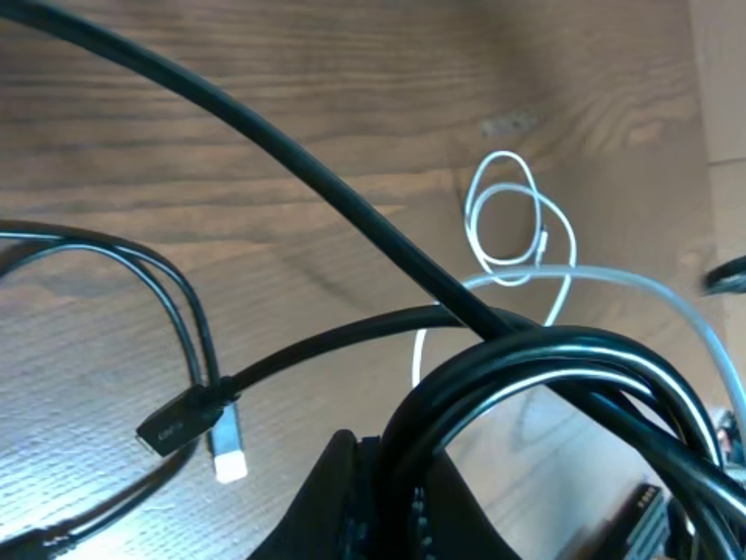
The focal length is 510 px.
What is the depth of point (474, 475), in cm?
38.7
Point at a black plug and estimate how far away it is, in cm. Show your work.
Pixel: (187, 417)
Endpoints: (171, 400), (198, 437)
Size in the image = √((198 - 171)² + (437 - 400)²) = 46 px
True size ≈ 2.2 cm
Depth = focal length × true size / size in the image = 510 × 2.2 / 46 = 24.4 cm
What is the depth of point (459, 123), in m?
0.378
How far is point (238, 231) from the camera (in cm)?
26.2
